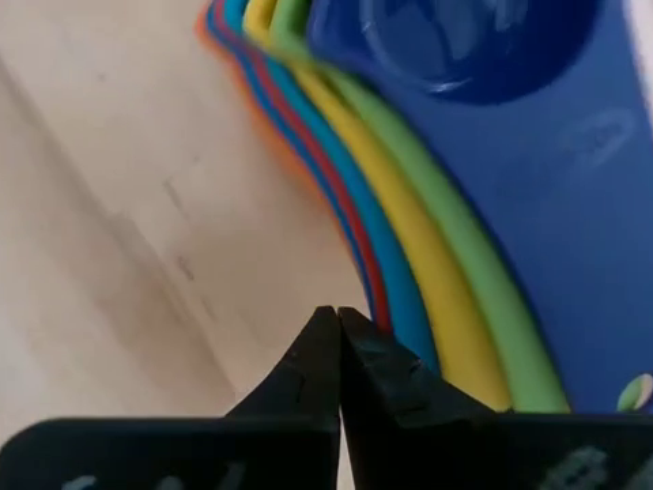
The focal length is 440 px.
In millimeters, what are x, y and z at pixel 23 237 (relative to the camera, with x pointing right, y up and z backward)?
(-98, 2, -136)

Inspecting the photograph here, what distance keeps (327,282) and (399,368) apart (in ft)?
0.254

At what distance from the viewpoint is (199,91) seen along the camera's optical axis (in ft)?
0.475

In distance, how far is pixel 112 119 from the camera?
141mm

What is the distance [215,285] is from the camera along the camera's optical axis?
14.4 centimetres

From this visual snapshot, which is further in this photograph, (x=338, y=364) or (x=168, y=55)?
(x=168, y=55)

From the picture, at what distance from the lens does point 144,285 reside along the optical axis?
14.1 cm

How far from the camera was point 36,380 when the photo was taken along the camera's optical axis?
0.135 meters

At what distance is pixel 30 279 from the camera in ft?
0.445

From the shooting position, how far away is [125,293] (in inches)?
5.51

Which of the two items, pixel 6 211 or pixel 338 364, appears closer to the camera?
pixel 338 364

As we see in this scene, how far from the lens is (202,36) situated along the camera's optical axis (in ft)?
0.477

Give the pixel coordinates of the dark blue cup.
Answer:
(505, 82)

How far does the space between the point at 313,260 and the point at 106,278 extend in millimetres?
68

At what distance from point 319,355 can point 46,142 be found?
4.76 inches

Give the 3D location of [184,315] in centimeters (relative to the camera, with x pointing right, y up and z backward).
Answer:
(-4.7, -2.3, -14.2)

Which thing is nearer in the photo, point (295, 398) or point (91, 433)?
point (91, 433)

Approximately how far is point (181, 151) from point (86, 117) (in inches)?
1.29
